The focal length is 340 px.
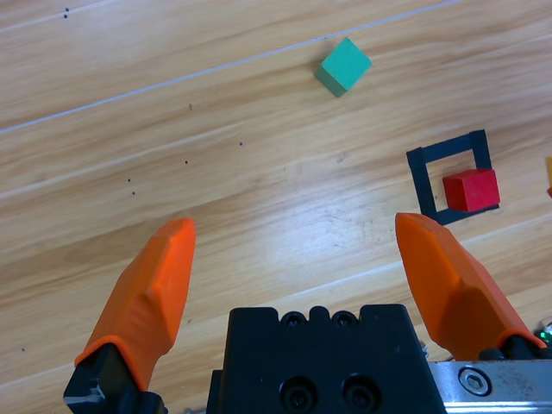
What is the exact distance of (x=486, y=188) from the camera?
380 millimetres

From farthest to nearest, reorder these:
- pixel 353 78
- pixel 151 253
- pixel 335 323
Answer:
pixel 353 78
pixel 151 253
pixel 335 323

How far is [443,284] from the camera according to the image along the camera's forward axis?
102mm

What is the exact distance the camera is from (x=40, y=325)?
0.406 m

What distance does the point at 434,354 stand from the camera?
444 mm

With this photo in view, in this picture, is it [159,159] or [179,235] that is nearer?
[179,235]

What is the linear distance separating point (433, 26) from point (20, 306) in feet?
1.942

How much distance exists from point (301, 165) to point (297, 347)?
34.3cm

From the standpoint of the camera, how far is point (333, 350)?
70 millimetres

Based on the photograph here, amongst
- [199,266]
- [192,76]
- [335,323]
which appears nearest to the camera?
[335,323]

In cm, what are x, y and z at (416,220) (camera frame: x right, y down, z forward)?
(5.2, 0.4, 12.5)

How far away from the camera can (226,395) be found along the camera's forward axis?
6.2 cm

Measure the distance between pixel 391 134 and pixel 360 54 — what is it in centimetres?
10.2

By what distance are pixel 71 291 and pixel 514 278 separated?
560 mm

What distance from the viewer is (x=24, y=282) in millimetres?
399

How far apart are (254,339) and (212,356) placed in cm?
39.3

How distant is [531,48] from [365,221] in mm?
287

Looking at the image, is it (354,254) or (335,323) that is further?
(354,254)

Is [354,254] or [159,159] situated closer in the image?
[159,159]

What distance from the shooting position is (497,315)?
84 millimetres

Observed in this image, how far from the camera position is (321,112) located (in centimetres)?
39.8

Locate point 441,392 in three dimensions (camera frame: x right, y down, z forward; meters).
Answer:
(0.033, 0.036, 0.066)

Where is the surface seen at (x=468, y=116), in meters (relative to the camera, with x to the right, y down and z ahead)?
(0.236, -0.113, 0.410)
